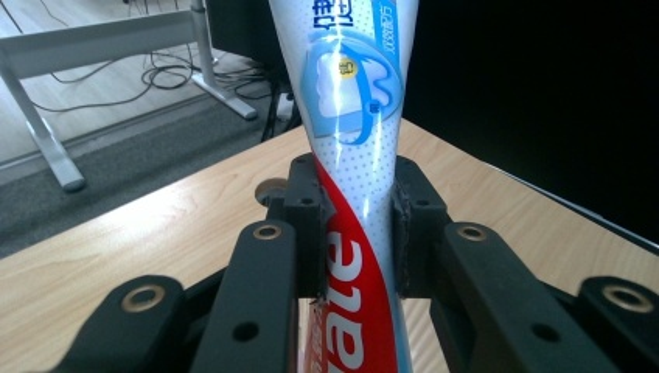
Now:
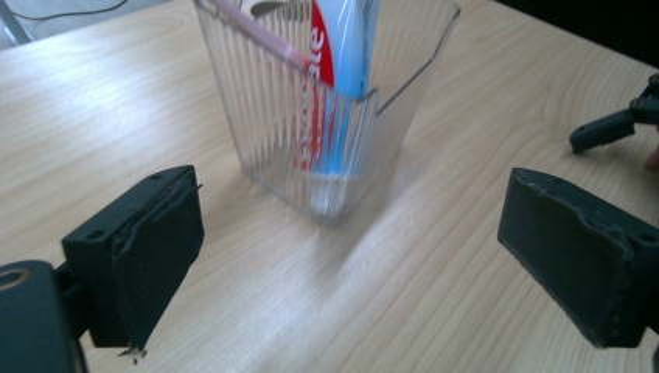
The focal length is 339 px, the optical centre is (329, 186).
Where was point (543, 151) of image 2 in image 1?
out of view
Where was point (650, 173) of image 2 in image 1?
out of view
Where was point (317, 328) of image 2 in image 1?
out of view
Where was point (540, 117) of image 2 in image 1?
hidden
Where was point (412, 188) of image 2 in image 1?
out of view
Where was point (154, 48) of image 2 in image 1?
[153, 252]
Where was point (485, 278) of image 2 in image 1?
out of view
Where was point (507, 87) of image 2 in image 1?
hidden
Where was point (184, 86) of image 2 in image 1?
hidden
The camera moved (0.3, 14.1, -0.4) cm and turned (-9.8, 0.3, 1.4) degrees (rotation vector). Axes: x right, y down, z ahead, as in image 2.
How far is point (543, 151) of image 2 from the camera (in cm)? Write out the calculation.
Same point in image 1: out of view, so can't triangulate
Depth by eye ≈ 27.5 cm
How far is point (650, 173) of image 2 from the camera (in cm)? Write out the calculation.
Same point in image 1: out of view, so can't triangulate
Depth by eye ≈ 27.0 cm
